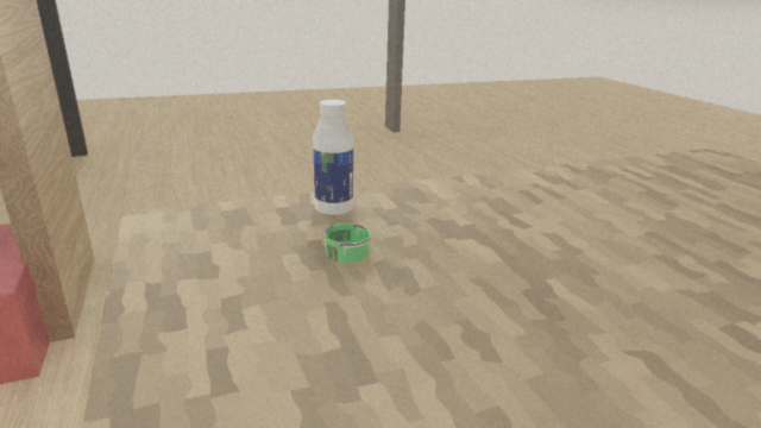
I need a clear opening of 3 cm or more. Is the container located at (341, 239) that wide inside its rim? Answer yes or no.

yes

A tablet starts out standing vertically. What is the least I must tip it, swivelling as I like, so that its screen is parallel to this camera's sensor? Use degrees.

24

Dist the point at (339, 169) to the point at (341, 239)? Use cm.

10

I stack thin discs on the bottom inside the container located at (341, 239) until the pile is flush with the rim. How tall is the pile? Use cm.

2

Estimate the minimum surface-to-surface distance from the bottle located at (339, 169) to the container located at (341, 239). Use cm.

8

